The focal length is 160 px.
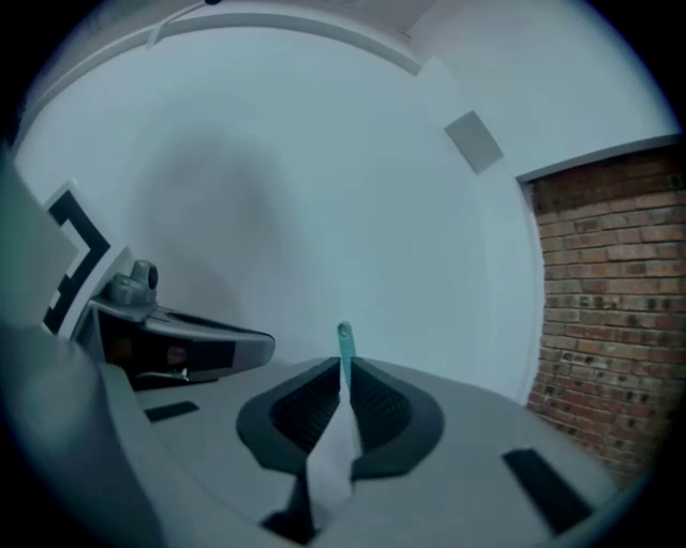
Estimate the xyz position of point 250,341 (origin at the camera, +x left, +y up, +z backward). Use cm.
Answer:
(7.0, -5.1, -10.6)

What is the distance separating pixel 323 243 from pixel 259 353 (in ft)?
0.595

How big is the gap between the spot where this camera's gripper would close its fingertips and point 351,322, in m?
0.160

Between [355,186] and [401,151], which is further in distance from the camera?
[401,151]

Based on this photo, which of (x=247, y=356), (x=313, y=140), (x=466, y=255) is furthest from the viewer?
(x=466, y=255)

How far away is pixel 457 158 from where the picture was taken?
17.98 inches

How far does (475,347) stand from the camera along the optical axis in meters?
0.430

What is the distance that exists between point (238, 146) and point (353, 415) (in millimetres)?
531

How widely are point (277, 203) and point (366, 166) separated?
19.6cm

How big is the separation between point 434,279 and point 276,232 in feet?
1.125

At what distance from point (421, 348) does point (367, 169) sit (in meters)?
0.402

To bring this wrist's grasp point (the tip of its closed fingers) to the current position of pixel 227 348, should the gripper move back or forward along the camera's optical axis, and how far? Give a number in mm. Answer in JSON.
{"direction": "back", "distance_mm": 19}

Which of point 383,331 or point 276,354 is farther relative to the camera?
point 383,331

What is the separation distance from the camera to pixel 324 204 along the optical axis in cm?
25.6

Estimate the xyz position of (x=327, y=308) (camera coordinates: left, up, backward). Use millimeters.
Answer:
(27, -55, -250)

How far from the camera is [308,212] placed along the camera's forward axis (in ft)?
0.803

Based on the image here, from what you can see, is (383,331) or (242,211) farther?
(383,331)

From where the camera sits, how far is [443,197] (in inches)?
15.26

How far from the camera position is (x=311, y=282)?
9.55 inches

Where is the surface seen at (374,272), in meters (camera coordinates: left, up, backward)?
(-0.054, 0.003, -0.285)

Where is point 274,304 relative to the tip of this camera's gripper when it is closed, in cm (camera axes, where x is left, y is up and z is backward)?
(9.3, 0.9, -11.5)

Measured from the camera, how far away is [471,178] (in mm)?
485

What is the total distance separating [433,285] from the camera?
34.6cm

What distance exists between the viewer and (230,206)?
200 mm

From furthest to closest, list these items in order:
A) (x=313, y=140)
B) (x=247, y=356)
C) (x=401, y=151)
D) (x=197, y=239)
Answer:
(x=401, y=151)
(x=313, y=140)
(x=197, y=239)
(x=247, y=356)

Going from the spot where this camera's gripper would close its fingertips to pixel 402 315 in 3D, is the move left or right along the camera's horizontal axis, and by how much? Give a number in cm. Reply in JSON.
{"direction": "right", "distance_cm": 12.2}

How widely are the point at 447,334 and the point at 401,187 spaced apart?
0.379 meters
